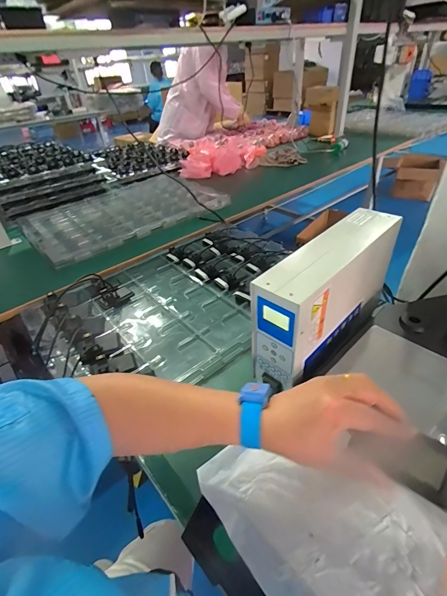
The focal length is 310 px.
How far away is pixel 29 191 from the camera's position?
100.2cm

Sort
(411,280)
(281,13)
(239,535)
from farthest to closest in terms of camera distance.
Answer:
(281,13) > (411,280) > (239,535)

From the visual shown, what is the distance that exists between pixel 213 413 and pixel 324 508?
0.501 ft

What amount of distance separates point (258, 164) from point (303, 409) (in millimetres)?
1363

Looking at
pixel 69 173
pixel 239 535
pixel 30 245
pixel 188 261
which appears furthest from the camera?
pixel 69 173

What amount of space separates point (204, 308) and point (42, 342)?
1.105 feet

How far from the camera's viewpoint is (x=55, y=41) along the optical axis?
0.719 meters

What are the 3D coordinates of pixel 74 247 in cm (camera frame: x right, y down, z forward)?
(-40.8, -13.9, 84.7)

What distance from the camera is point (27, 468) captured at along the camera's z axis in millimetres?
235

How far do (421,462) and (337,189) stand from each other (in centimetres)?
208.9

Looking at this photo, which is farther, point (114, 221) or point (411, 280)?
point (114, 221)

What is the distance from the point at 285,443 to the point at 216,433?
62 mm

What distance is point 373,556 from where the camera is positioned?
276 mm

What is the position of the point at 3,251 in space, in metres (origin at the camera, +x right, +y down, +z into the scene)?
(-0.621, -0.132, 0.875)

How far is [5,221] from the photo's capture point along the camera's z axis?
1.067 metres

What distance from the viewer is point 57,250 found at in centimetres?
84.5

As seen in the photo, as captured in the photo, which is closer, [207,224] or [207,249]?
[207,249]

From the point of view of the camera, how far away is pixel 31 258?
86.2 cm

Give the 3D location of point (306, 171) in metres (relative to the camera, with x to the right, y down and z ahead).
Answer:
(0.409, -0.623, 1.530)

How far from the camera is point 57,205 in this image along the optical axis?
3.488 ft

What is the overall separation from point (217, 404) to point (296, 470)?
13.4 cm

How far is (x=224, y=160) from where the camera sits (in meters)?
1.317
